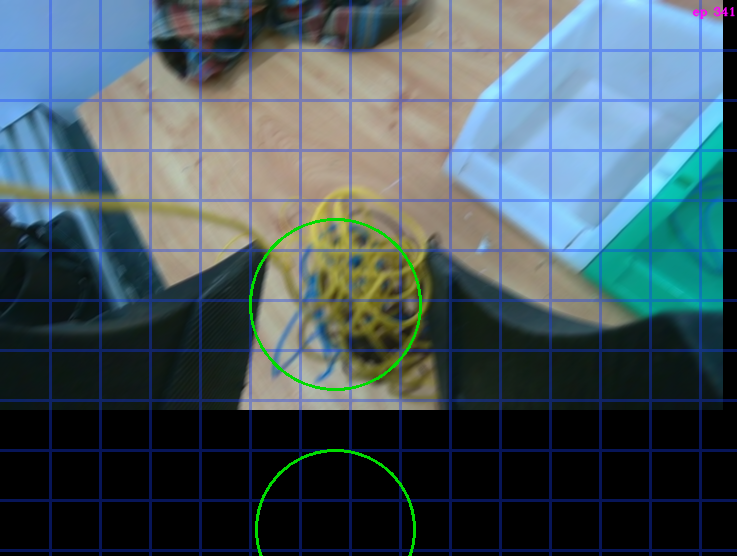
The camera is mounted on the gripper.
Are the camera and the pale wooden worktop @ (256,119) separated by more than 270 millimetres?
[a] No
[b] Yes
b
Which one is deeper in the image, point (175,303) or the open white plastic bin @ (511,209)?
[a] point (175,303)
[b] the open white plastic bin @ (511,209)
b
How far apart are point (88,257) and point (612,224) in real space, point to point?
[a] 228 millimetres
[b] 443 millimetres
b
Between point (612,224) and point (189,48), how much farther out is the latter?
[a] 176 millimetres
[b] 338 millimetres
a
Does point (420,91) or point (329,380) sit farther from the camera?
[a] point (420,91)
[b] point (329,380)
a
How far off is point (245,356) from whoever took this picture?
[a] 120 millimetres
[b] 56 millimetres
a
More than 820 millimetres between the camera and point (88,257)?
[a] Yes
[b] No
b
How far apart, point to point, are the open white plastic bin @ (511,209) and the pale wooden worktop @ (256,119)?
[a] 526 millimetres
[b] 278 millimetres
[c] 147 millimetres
b
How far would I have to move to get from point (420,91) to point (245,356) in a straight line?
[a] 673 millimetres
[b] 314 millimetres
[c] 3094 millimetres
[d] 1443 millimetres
b
